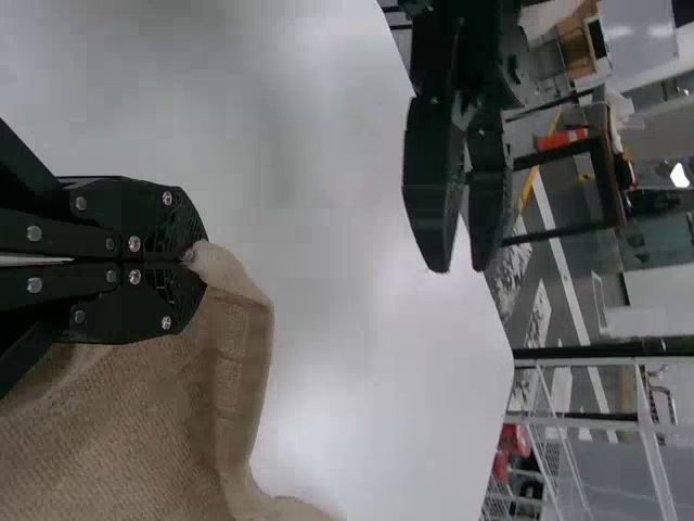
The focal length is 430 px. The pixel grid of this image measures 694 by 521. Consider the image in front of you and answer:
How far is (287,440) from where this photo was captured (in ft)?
0.978

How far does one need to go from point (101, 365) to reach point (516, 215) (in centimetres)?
422.3

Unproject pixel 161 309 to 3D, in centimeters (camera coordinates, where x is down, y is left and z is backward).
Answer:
(2.1, 7.6, -17.0)

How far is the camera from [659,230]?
7.385 meters

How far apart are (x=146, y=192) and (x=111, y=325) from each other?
47 mm

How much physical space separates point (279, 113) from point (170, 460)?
26.5 centimetres

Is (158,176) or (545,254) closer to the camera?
(158,176)

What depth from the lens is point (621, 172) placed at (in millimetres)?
1431

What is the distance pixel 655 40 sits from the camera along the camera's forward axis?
13.809ft

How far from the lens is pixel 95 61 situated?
9.42 inches

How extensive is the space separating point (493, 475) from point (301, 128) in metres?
1.440

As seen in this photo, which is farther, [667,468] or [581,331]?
[581,331]

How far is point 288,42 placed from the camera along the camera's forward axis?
38.1 centimetres

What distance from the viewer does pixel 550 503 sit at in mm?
1676

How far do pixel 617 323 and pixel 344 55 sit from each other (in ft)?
26.738

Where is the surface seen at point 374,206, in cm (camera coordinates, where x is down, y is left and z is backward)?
(-5.3, -2.4, -44.4)

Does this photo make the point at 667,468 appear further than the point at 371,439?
Yes

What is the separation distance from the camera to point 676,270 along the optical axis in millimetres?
7358

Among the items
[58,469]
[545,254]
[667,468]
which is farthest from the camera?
[545,254]

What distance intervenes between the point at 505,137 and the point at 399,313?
20.6 centimetres

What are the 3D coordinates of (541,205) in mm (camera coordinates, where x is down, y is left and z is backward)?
(-595, -2153, -4834)

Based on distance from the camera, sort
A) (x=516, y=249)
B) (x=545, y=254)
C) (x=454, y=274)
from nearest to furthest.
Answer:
1. (x=454, y=274)
2. (x=516, y=249)
3. (x=545, y=254)

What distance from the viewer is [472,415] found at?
53.6 centimetres
